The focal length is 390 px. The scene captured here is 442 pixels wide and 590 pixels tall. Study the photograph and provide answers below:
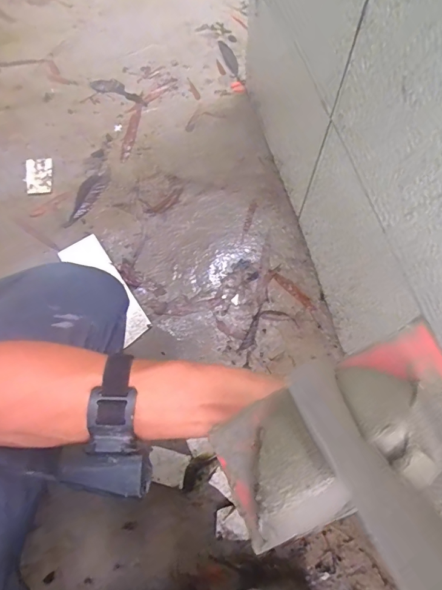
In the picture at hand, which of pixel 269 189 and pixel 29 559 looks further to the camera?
pixel 269 189

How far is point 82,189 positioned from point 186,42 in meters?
0.54

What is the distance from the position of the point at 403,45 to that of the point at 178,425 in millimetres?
382

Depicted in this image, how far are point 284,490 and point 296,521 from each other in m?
0.05

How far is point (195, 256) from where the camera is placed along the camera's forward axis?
0.78 m

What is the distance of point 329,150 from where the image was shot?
20.98 inches

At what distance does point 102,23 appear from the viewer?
1117 millimetres

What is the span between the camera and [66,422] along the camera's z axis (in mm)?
325

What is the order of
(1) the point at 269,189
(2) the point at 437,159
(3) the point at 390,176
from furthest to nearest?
(1) the point at 269,189 > (3) the point at 390,176 > (2) the point at 437,159

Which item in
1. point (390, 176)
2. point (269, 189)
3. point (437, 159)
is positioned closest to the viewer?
point (437, 159)

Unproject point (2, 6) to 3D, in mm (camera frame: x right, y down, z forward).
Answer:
(-612, -811, 1112)

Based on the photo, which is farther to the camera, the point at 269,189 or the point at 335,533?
the point at 269,189

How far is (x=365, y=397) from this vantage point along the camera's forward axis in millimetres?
251

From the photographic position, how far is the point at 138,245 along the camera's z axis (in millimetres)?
799

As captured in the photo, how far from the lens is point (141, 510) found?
668mm

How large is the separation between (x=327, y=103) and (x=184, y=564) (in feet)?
2.41

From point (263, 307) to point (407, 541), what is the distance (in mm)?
523

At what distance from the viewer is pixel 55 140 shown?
91.3 centimetres

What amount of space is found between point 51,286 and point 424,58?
431mm

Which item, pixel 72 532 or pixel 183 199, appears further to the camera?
pixel 183 199

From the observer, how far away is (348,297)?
608 mm

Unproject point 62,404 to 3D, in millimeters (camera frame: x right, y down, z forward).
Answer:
(-123, 85, 317)

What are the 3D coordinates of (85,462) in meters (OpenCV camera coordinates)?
(-0.108, 0.134, 0.327)
